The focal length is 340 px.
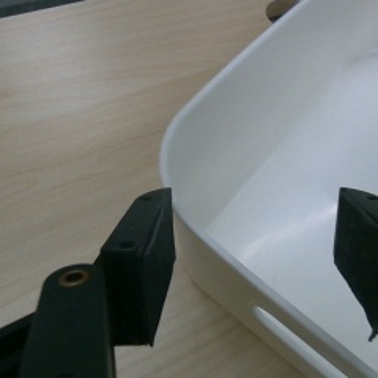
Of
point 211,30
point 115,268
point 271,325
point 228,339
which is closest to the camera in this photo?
point 115,268

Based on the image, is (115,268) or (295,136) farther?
(295,136)

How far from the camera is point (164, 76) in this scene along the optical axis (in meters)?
0.27

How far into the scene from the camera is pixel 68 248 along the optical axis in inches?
8.02

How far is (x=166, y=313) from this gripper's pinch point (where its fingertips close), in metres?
0.10

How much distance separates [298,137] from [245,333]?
0.14 metres

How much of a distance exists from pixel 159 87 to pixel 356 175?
0.526ft

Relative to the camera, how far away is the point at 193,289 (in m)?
0.19

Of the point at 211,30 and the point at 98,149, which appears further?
the point at 211,30

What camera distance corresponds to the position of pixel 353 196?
0.294 ft

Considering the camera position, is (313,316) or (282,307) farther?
(313,316)

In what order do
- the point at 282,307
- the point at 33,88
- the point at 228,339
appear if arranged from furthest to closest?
1. the point at 33,88
2. the point at 228,339
3. the point at 282,307

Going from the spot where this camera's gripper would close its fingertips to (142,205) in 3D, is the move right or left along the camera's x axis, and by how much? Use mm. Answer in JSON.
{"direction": "left", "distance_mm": 35}

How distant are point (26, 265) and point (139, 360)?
82 mm

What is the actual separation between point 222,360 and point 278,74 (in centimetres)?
16.9

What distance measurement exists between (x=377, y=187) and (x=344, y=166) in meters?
0.03

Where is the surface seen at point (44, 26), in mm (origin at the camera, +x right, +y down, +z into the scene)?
(-119, -136, 296)

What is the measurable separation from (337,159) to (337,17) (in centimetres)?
10.2

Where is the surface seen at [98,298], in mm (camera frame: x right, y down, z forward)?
(-16, 19, 62)

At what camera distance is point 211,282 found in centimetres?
16.9

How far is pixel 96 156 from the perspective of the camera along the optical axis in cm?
23.4

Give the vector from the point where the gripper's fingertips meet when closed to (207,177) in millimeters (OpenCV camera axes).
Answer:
(-12, -13, 90)

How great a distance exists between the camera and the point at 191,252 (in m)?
0.16

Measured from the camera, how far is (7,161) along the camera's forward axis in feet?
0.76

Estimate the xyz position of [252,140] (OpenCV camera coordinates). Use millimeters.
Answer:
(43, -32, 224)

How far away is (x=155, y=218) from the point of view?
0.281ft

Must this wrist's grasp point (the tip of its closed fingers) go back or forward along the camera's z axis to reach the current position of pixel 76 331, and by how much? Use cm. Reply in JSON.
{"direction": "back", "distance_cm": 5.5}
